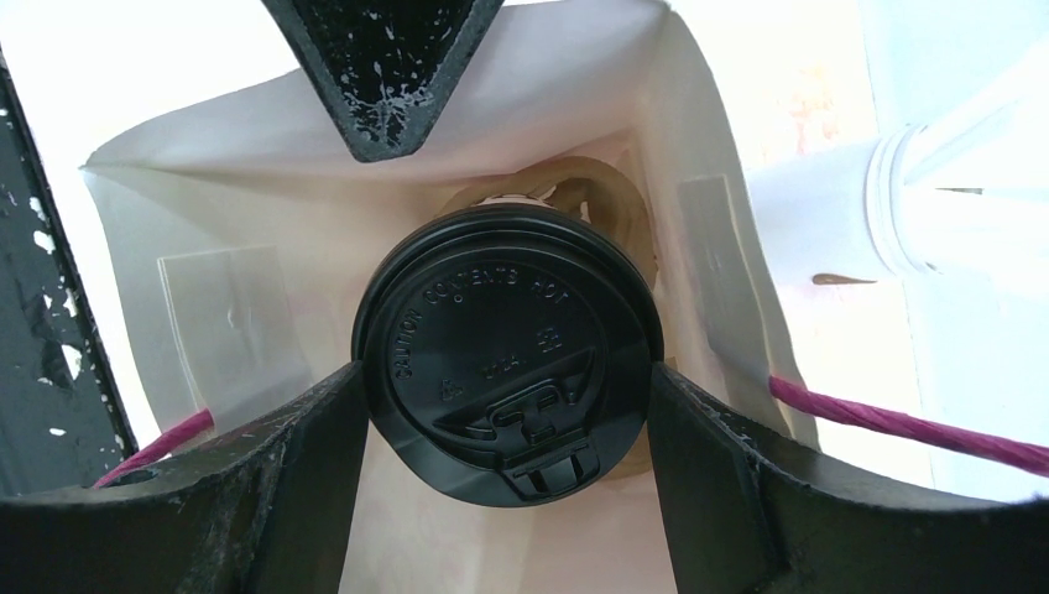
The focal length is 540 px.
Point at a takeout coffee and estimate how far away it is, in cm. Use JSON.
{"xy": [494, 317], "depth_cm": 13.8}
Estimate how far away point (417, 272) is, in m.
0.133
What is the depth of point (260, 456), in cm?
8.3
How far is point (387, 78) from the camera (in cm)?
8.7
